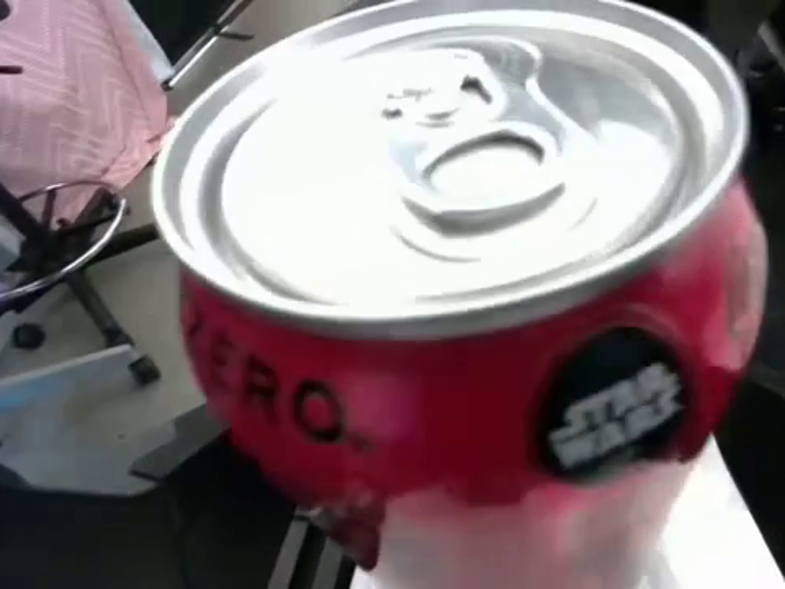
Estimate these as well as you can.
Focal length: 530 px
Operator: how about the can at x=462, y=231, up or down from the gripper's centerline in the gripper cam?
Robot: Up, toward the can at x=462, y=231.
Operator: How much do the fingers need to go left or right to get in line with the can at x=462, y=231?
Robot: 1.1 cm to the left, more or less.
